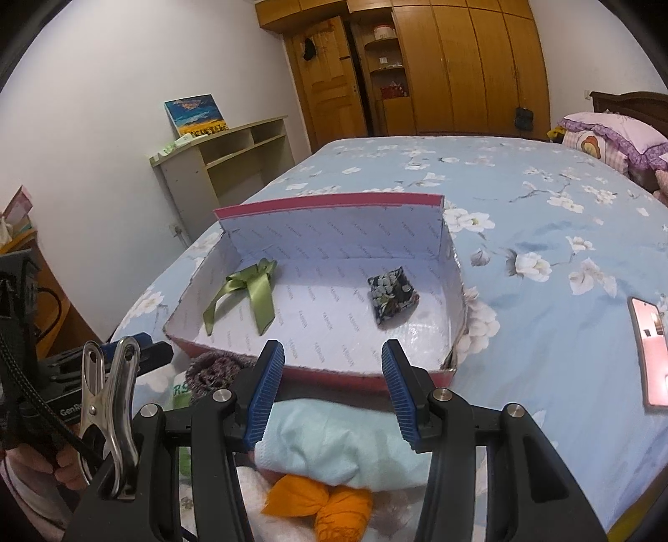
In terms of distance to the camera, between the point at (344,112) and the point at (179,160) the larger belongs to the point at (344,112).
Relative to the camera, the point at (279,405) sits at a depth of 16 cm.
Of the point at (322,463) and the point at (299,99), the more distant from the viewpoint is the point at (299,99).
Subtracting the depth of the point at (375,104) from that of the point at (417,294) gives -236 cm.
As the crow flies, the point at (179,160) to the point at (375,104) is 250 cm.
